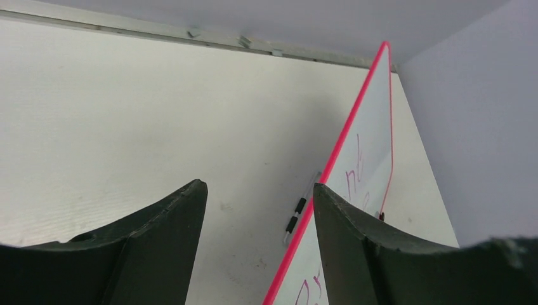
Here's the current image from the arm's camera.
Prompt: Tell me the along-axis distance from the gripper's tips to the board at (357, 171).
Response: Around 116 millimeters forward.

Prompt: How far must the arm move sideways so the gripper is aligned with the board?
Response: Should be 113 millimeters right.

